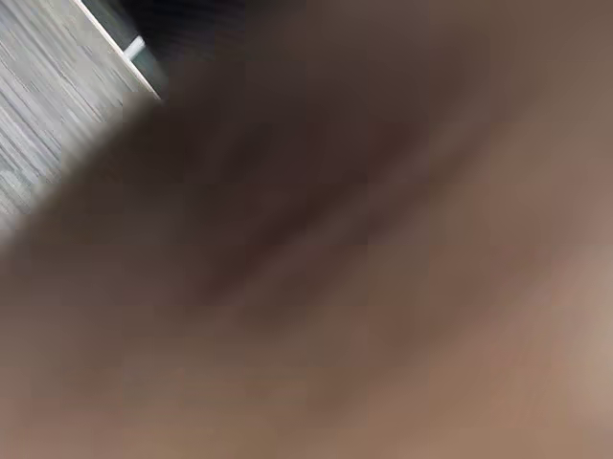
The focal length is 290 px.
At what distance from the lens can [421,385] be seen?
6.6 cm

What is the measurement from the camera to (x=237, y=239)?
71 mm

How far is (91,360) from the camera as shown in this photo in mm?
77

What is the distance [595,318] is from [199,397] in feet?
0.309

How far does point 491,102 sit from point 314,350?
2.84 inches

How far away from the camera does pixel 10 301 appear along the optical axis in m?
0.093

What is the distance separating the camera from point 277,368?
0.076 m

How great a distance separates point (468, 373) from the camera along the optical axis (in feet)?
0.208

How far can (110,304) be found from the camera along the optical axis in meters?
0.085

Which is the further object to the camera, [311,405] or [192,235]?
[192,235]

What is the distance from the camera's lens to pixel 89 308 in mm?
82

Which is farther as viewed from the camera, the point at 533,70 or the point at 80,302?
the point at 80,302

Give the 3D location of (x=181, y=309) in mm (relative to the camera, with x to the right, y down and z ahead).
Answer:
(-41, 22, 87)

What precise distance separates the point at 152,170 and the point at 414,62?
6.9 centimetres

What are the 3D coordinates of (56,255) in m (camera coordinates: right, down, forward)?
(-0.083, 0.006, 0.093)

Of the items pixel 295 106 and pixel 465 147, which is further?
pixel 295 106

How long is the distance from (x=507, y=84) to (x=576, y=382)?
0.059 metres

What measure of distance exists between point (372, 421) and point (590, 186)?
6.6 centimetres

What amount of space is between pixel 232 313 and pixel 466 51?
3.42 inches

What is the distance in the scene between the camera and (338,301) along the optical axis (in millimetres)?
74

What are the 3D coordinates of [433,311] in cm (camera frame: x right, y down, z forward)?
(2.7, 1.7, 6.7)
